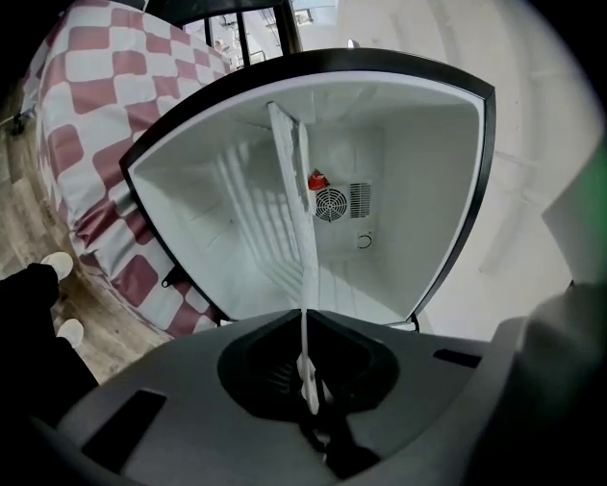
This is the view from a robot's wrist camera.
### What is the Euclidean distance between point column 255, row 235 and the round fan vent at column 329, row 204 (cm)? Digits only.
22.2

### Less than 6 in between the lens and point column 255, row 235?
no

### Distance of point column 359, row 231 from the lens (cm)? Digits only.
36.6

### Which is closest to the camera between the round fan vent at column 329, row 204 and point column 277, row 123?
point column 277, row 123

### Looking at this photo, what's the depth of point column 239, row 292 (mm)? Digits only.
361

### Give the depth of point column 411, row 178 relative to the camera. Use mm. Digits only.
191

